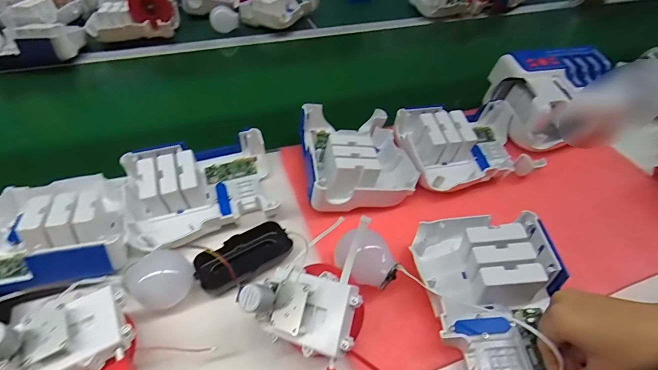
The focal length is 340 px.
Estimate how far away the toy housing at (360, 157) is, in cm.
49.5
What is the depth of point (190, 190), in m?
0.423
